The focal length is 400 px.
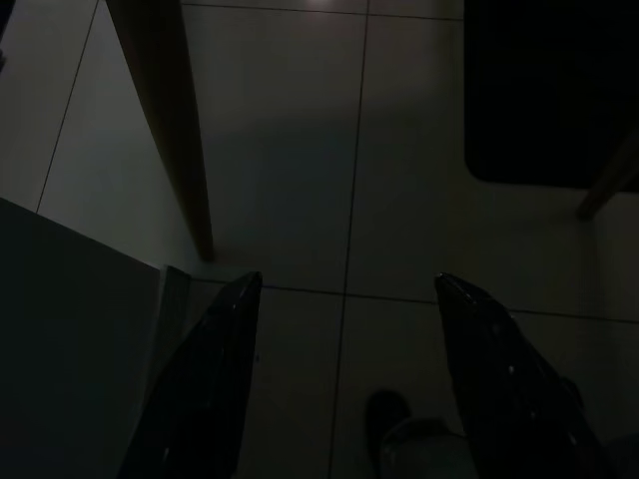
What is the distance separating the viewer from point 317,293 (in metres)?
0.689

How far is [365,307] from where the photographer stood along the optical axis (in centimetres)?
68.3

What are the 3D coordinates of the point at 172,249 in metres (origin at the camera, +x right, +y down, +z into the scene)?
(-0.262, 0.018, 0.710)

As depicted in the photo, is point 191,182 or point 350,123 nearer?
point 191,182

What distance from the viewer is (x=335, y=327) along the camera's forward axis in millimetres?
675

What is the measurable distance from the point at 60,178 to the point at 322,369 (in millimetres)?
614

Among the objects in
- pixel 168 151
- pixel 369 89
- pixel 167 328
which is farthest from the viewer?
pixel 369 89

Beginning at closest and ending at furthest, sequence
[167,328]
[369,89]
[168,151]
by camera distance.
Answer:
[168,151], [167,328], [369,89]

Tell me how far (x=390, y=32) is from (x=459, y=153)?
302mm

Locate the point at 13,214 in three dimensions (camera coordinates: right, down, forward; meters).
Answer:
(-0.253, -0.022, 0.327)

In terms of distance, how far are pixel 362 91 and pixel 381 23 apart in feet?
0.556

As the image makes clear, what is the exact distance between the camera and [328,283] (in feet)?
2.273

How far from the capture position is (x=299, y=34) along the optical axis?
2.735 feet

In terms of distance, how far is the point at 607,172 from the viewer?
0.609 metres

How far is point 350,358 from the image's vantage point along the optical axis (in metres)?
0.662

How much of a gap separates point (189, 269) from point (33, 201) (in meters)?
0.344

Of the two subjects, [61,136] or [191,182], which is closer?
[191,182]

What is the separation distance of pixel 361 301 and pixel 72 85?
2.394 feet

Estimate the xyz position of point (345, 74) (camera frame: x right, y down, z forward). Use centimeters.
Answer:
(5.3, -33.7, 81.0)

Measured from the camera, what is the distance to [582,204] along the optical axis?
0.715m

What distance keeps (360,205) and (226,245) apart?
25.3 centimetres

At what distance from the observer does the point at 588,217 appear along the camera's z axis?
71.9 centimetres
